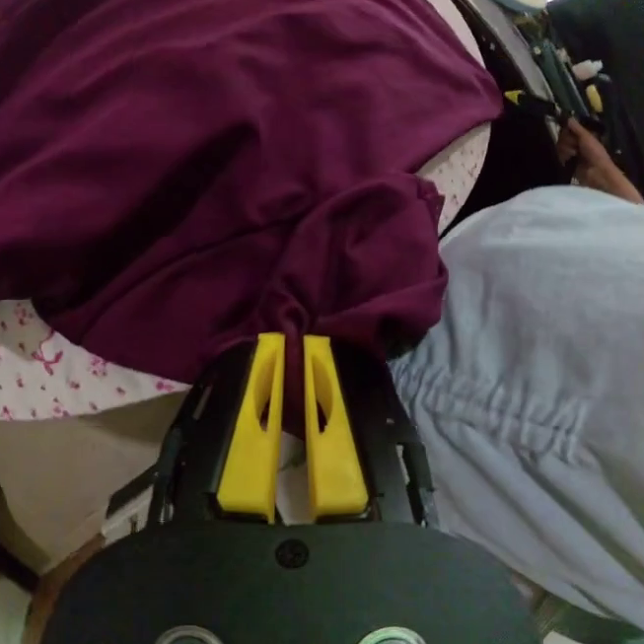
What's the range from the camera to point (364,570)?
Approximately 4 cm
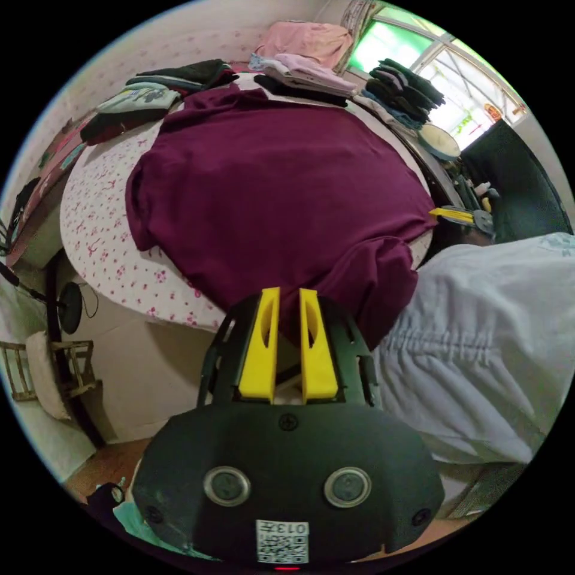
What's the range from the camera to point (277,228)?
Approximately 24 cm
